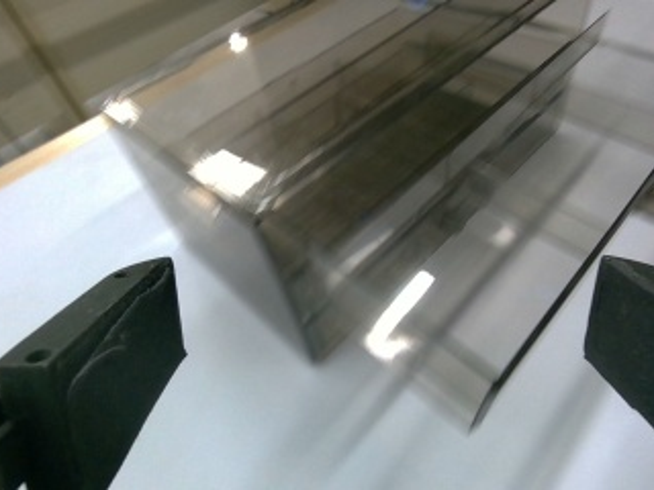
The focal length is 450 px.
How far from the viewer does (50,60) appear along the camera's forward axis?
1214mm

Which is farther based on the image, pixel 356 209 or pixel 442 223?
pixel 442 223

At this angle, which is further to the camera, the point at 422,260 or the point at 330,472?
the point at 422,260

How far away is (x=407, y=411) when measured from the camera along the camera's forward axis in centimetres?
19.9

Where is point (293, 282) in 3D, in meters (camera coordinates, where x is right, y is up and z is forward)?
(-0.013, -0.015, 0.176)

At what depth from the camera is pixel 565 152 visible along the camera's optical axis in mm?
289

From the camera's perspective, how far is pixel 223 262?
0.226m

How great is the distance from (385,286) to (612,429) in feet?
0.379

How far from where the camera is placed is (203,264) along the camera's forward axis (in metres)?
0.277

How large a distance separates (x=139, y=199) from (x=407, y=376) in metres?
0.237

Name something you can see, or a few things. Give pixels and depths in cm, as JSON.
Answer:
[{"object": "box", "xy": [354, 174], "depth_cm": 17.7}]

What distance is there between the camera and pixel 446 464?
182 mm

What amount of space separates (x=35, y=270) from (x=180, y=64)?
0.579 ft

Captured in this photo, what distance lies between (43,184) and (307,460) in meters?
0.314

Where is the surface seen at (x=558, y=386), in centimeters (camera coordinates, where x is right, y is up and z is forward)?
(10.3, -6.3, 19.4)

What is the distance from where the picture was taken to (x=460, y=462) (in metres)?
0.182

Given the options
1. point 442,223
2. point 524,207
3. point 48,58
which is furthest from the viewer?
point 48,58

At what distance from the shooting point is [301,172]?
15.8cm
